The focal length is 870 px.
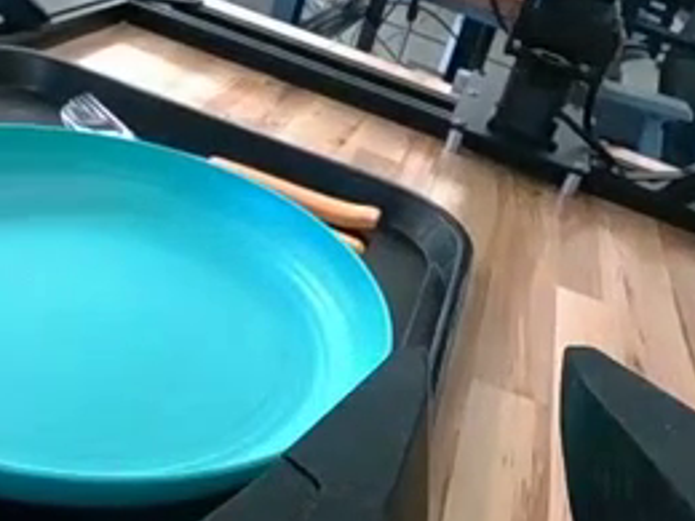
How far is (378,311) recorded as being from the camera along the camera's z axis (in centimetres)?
39.8

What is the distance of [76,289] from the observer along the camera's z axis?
0.407 metres

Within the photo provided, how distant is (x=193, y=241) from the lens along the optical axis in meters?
0.461

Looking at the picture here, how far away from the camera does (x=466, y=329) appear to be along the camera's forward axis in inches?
19.17

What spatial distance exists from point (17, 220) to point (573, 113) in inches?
19.77

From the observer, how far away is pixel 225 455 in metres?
0.337

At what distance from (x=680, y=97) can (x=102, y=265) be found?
6.291ft

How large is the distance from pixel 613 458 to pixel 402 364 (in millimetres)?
27

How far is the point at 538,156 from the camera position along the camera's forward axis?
733mm

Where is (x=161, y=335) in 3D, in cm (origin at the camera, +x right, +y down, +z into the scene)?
(-8.2, 3.3, 39.6)

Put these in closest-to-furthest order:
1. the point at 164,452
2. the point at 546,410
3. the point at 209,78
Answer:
the point at 164,452
the point at 546,410
the point at 209,78

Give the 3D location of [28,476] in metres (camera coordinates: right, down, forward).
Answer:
(-0.093, 0.063, 0.264)

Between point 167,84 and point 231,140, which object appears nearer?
point 231,140

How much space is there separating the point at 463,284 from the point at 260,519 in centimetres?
43.0

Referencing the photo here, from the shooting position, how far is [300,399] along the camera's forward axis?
0.373 metres

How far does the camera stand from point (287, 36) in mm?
848

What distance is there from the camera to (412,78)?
2.775ft

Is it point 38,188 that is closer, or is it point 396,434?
point 396,434

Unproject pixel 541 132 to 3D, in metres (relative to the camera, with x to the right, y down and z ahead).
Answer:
(0.170, -0.112, 0.743)

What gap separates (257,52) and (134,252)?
0.379 m

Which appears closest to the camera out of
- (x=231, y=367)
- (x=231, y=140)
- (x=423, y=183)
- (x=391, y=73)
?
(x=231, y=367)

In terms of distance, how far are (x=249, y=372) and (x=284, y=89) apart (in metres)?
0.419
